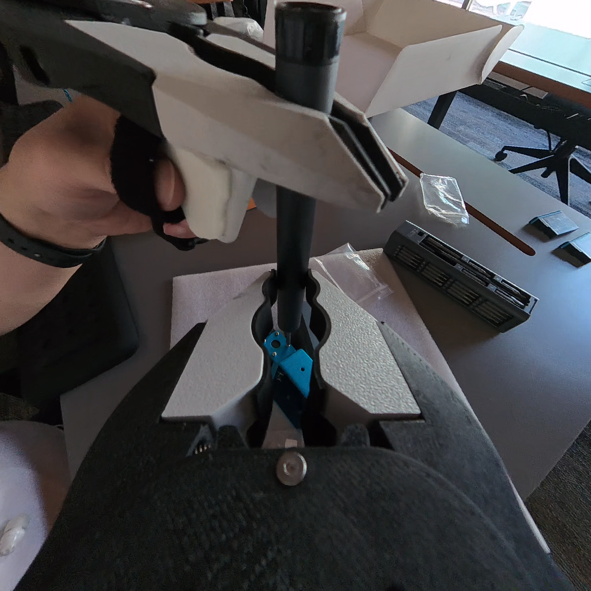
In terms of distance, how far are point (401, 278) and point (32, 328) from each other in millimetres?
408

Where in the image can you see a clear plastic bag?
[351, 275]

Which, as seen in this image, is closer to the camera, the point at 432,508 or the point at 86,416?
the point at 432,508

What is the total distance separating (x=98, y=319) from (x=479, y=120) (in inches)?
118.82

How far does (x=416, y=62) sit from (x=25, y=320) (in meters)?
0.548

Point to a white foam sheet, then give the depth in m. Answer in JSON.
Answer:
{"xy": [217, 288], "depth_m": 0.299}

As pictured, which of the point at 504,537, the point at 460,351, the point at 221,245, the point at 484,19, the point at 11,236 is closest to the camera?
the point at 504,537

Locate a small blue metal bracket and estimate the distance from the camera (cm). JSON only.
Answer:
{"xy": [292, 367], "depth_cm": 20.6}

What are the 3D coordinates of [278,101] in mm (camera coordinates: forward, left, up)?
(64, 4, 50)

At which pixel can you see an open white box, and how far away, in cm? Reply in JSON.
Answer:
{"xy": [415, 58], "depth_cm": 33.2}

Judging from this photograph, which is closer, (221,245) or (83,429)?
(83,429)

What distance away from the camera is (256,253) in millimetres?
335

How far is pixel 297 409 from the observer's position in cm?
22.6

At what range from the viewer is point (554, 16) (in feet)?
7.066

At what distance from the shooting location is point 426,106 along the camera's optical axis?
7.225 feet

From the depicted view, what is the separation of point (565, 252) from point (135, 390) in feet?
1.780

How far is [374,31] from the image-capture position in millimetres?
576

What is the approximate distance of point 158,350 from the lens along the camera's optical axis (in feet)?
0.847

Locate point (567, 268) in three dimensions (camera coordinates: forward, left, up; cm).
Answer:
(35.0, -38.4, 3.8)

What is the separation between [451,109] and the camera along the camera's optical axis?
2.214 metres

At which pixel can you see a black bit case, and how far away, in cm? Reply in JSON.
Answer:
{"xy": [461, 275], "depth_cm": 28.6}

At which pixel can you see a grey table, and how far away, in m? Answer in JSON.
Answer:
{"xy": [479, 367], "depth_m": 0.266}

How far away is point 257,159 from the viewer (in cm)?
6.6
